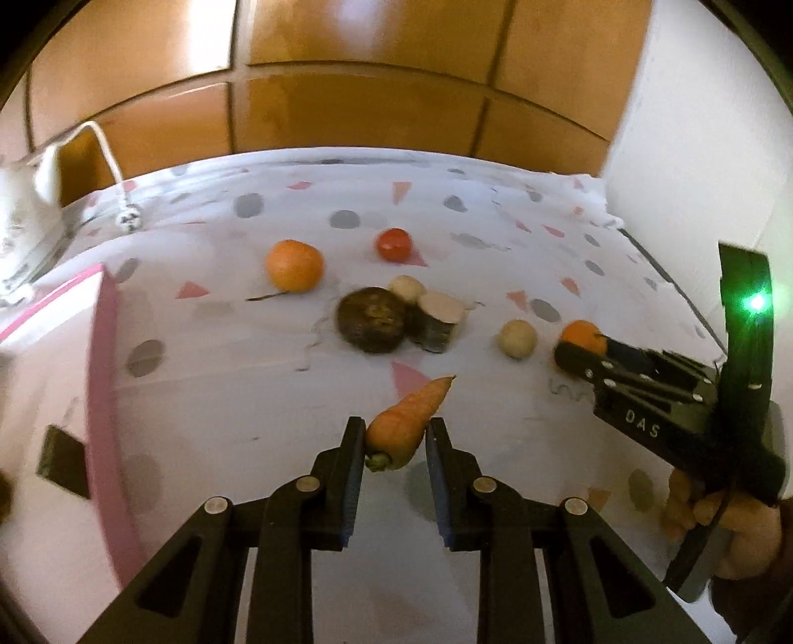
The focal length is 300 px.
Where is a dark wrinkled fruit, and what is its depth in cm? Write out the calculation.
Location: (370, 316)
Endpoints: (336, 317), (405, 322)
Size in the image = √((405 − 336)² + (322 − 317)²) = 69 px
True size ≈ 4.0 cm
Distance = focal length × true size / size in the image = 300 × 4.0 / 69 = 17.4 cm
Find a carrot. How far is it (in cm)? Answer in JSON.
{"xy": [395, 434], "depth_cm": 11.0}
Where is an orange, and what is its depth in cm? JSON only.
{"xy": [296, 264], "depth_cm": 18.4}
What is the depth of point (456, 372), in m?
0.180
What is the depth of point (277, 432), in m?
0.136
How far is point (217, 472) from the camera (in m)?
0.115
